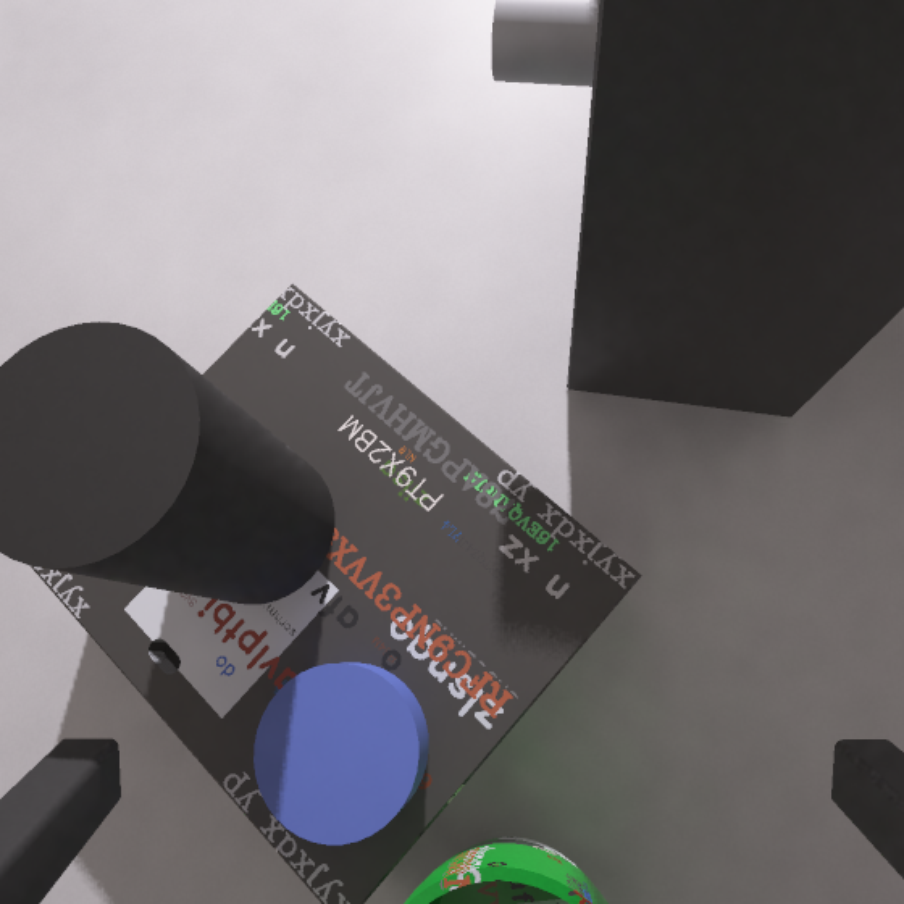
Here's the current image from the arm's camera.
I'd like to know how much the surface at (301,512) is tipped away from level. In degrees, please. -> roughly 90°
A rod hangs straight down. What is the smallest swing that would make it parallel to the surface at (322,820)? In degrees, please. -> roughly 90°
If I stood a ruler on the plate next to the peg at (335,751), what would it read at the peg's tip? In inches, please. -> roughly 0.4in
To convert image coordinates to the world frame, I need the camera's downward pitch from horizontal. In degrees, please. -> roughly 73°
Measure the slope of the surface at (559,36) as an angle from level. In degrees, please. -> roughly 43°
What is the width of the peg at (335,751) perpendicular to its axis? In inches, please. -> roughly 1.2in
